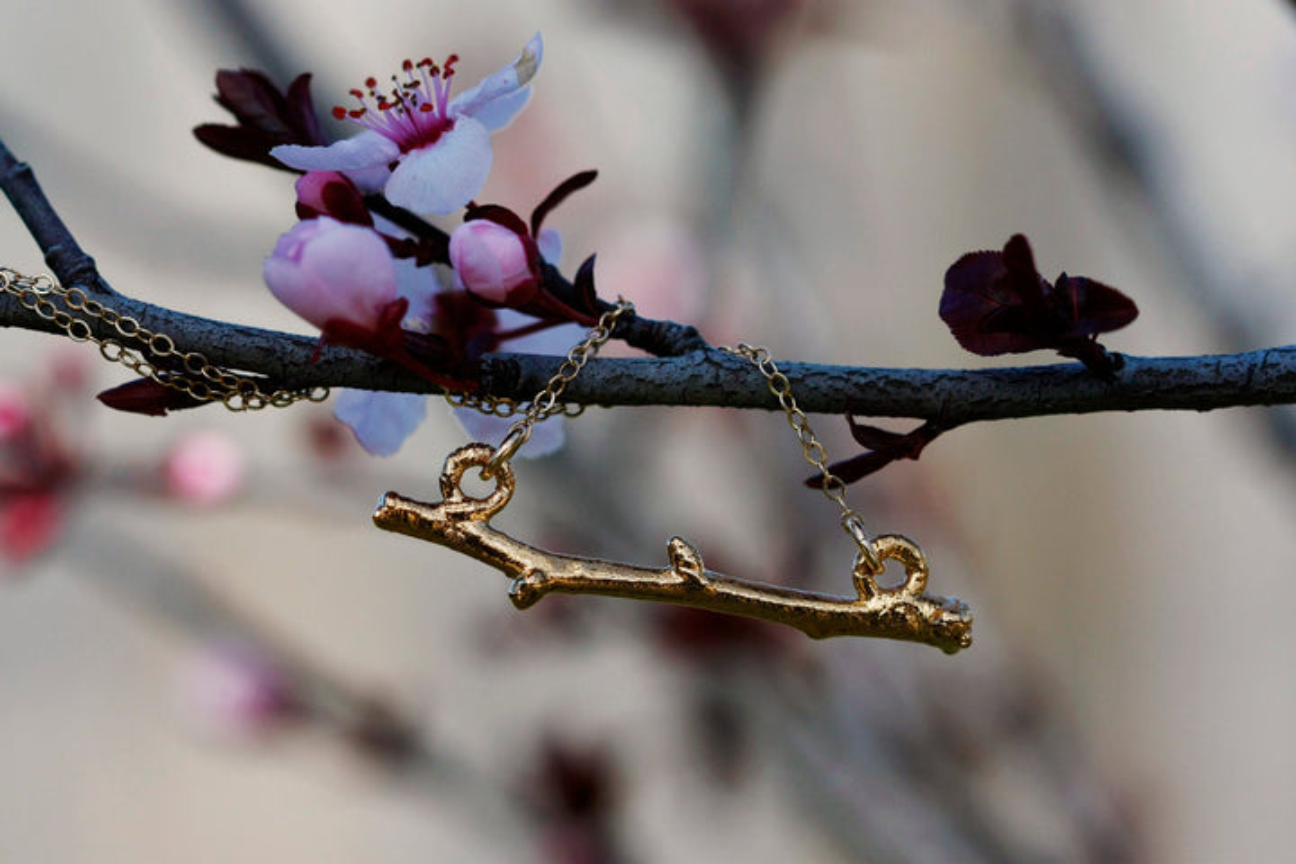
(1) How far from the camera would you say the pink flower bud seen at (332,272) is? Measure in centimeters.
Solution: 10.2 cm
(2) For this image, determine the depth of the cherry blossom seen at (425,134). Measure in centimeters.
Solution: 12.0 cm
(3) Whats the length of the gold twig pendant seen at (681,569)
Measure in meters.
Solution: 0.045 m
